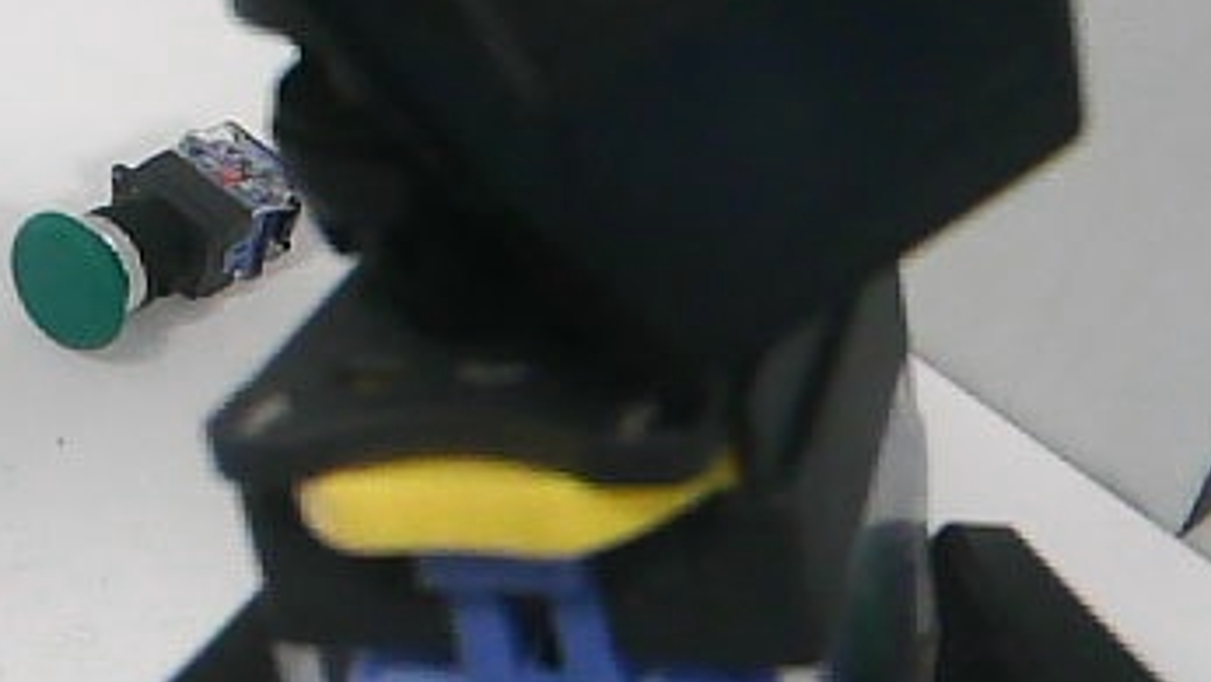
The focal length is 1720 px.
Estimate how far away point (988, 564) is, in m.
0.105
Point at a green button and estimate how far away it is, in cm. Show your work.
Location: (68, 278)
Edge pixels: (19, 229), (120, 330)
Span in pixels = √((120 − 19)² + (330 − 229)²) = 143 px
Real span ≈ 3.7 cm
Depth = focal length × real span ÷ span in pixels = 1720 × 3.7 ÷ 143 = 44.5 cm
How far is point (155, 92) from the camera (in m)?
0.543
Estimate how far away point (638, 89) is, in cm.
6.1
